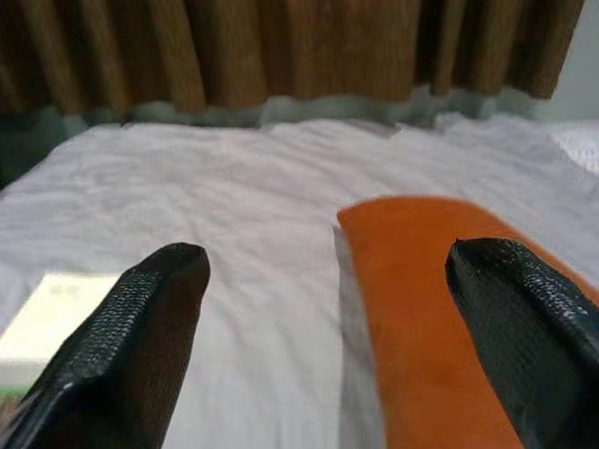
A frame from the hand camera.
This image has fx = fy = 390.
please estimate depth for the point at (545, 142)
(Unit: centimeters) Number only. 88.3
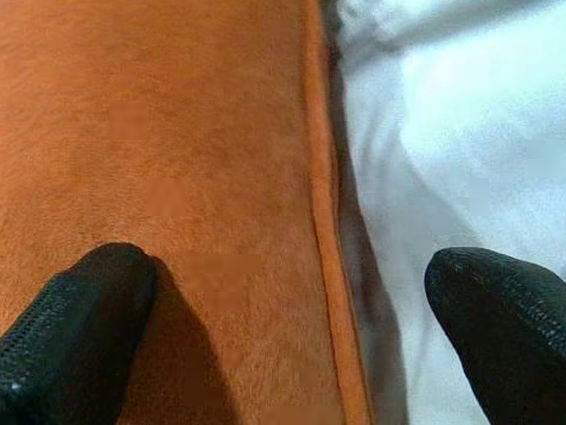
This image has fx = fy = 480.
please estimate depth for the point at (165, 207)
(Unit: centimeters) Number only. 11.1
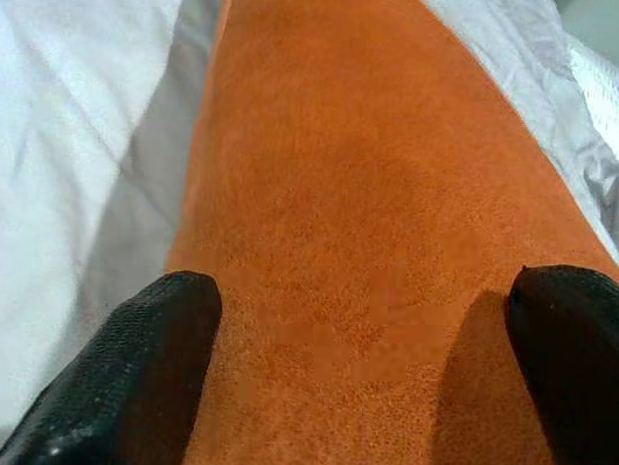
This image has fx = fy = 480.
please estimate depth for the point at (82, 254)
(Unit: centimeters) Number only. 18.9
